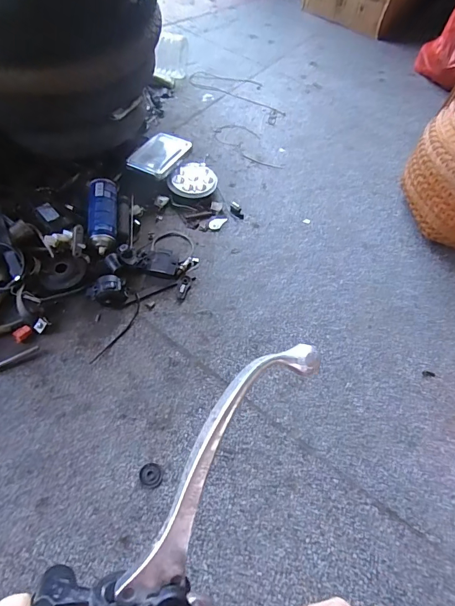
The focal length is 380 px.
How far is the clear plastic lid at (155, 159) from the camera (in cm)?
105.6
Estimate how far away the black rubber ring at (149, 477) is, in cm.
67.4
